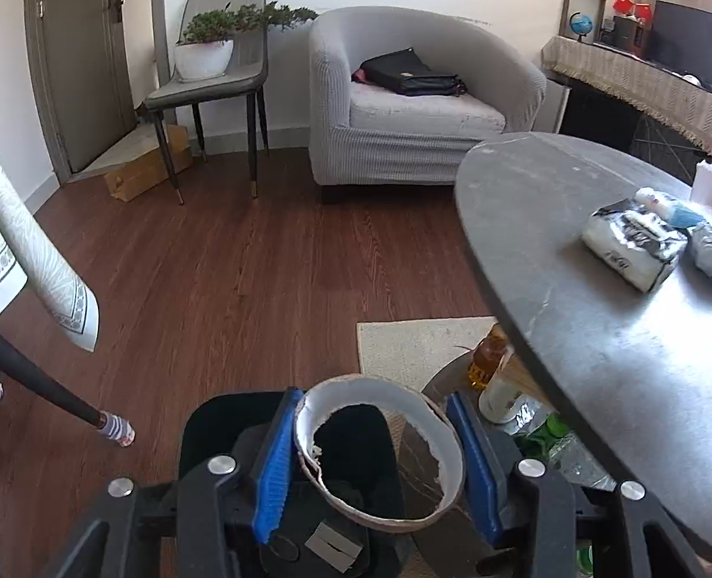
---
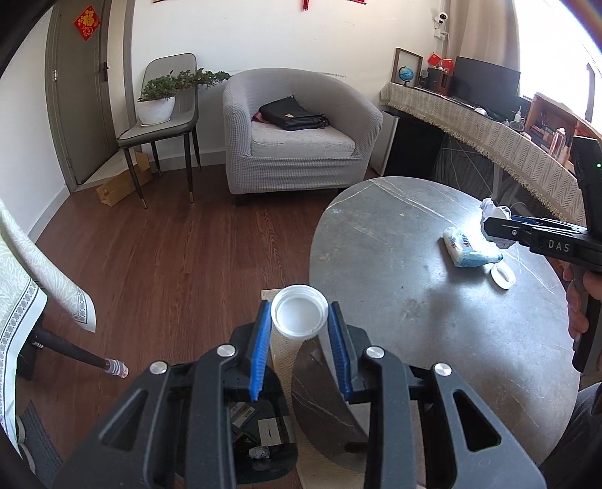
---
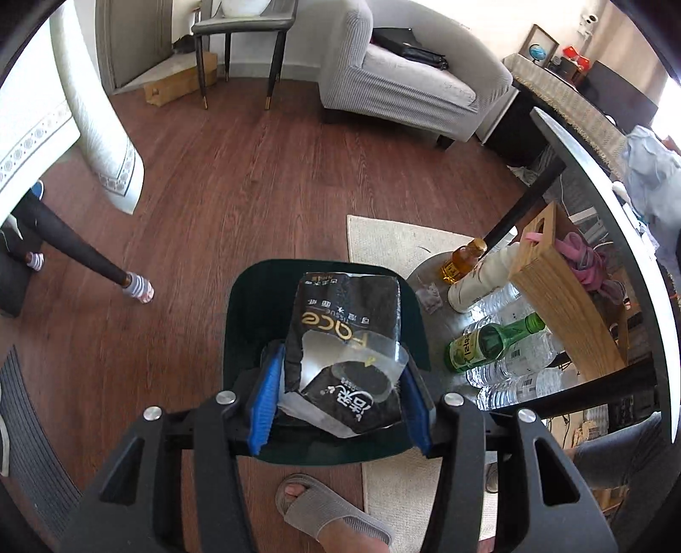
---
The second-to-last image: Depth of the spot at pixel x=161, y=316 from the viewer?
66.6cm
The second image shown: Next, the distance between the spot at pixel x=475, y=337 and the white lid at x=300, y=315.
17.2cm
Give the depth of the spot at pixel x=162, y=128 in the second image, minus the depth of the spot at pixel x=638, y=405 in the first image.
74.4cm
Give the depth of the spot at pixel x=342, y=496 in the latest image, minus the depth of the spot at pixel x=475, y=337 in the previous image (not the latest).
24.4cm
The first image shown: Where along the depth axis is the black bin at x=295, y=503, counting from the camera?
51.6cm
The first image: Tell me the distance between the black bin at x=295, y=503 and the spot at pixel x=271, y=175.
119.7cm
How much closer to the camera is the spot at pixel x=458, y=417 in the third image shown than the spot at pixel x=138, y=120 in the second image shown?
89.2cm
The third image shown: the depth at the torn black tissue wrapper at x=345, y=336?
10.6cm
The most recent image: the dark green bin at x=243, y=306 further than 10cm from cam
yes
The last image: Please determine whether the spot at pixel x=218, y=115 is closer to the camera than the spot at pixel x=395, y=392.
no
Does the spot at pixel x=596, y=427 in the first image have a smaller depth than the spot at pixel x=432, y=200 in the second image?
yes
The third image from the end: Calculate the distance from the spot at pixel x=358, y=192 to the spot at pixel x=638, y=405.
122.7cm
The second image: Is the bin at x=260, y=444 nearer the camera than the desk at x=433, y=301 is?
no
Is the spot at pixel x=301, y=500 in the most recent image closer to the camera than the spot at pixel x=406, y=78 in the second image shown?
yes
